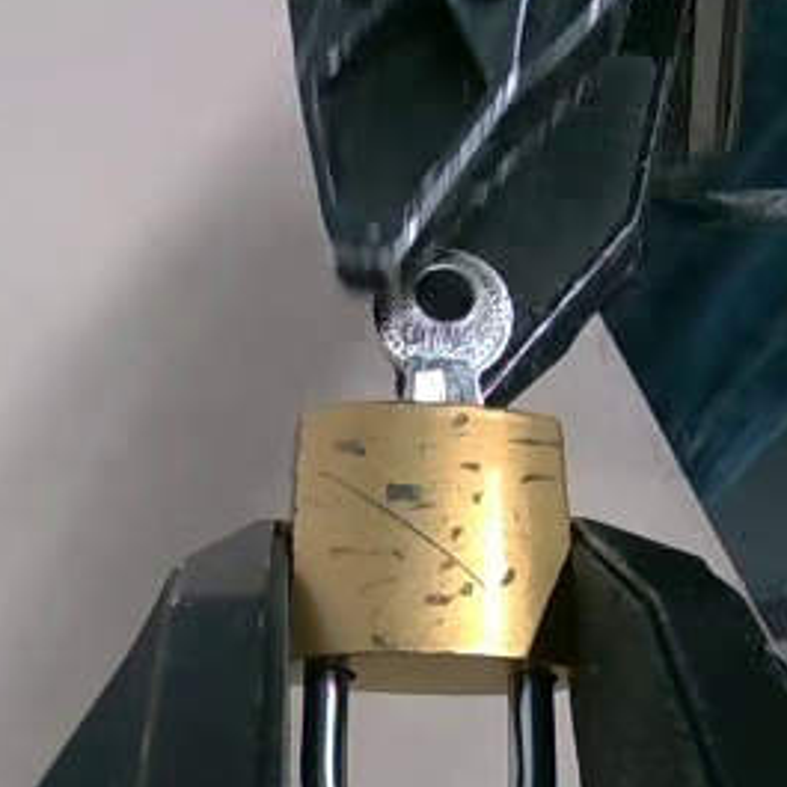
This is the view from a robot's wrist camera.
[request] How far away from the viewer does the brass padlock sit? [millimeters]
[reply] 92
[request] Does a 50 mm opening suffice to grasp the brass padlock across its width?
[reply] yes
